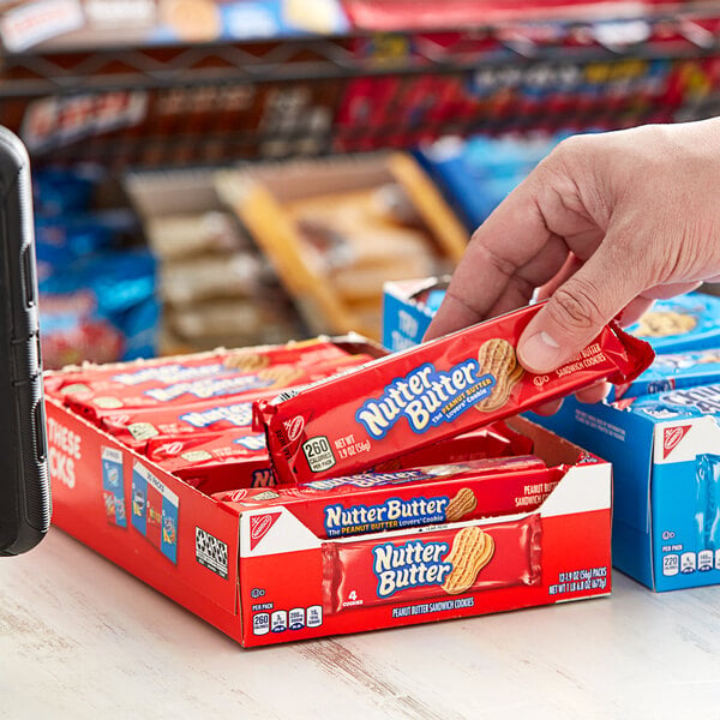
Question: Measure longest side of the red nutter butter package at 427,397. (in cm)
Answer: ~16.9 centimeters

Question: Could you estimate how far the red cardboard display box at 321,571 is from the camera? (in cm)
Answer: ~86.5 centimeters

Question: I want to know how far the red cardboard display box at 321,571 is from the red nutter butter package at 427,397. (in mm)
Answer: ~94 millimeters

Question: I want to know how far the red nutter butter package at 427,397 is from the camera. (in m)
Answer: ~0.905 meters

